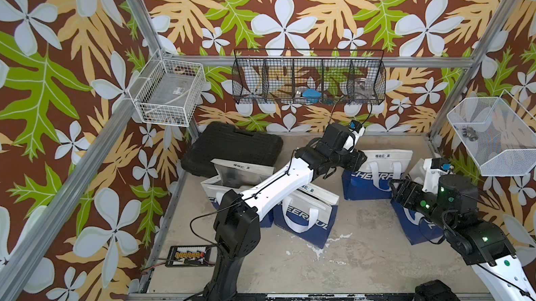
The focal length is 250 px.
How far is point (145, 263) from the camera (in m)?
0.88
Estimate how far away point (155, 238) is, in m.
0.94
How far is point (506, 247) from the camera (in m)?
0.46
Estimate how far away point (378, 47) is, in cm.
92.2
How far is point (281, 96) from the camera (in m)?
1.10
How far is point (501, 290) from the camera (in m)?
0.43
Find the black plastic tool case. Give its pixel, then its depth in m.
(218, 141), 1.122 m
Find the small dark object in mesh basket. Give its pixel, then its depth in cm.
(469, 132), 86.4 cm
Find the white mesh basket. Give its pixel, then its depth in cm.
(500, 138), 83.5 cm
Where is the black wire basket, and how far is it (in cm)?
(272, 77), 99.7 cm
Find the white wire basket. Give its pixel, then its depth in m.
(167, 91), 0.864 m
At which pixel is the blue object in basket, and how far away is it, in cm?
(311, 95), 96.6 cm
